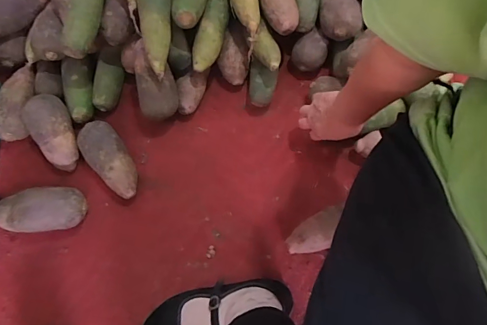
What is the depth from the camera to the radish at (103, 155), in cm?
68.1
